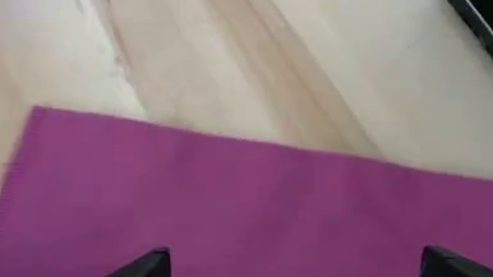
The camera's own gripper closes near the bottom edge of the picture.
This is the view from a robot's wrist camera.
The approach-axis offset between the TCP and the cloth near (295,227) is 41 mm.
